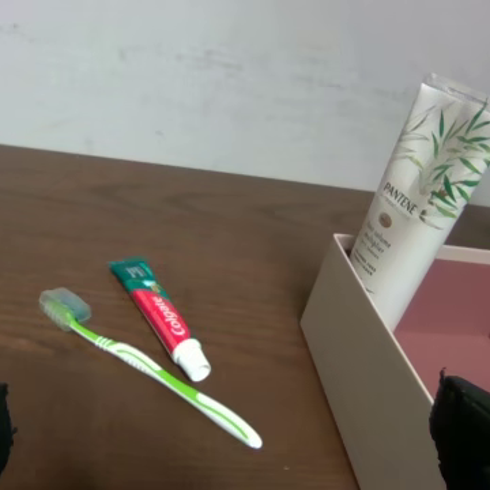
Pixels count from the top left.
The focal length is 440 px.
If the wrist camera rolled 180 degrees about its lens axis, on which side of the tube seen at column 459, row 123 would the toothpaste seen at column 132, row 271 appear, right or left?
right

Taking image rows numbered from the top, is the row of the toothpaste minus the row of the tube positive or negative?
positive

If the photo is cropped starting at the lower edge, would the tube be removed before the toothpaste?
no

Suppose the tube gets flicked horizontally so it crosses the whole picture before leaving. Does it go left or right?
left

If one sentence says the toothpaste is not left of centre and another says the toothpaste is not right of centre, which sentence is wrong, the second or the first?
the first

